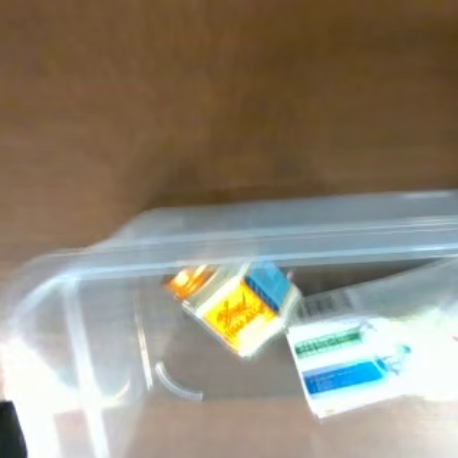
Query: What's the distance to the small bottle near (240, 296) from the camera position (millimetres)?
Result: 184
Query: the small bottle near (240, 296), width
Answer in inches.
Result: 1.5
